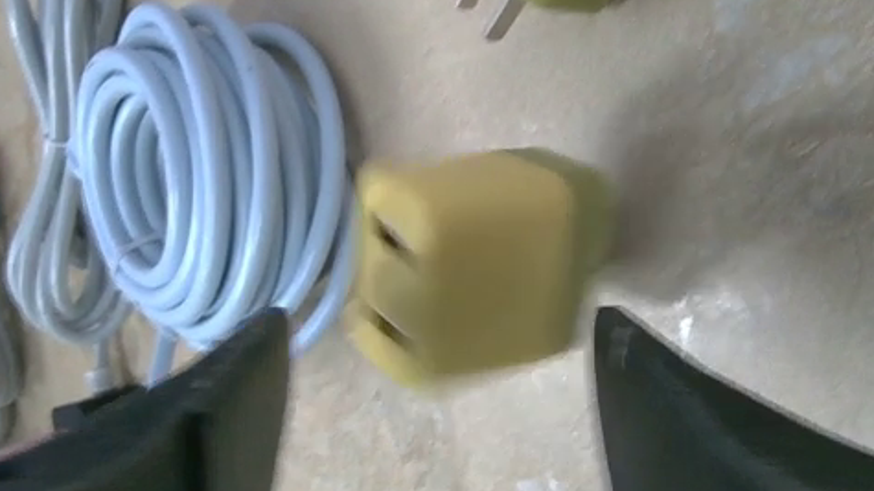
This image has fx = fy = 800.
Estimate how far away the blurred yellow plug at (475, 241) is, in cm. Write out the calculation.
True span ≈ 4.4 cm
Edge pixels: (467, 153), (489, 372)
Span in pixels = √((489 − 467)² + (372 − 153)²) = 220 px
Depth = focal length × true span / span in pixels = 800 × 4.4 / 220 = 16.0 cm
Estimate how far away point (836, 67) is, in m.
0.147
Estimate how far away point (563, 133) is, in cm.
19.1
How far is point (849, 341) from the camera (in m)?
0.153
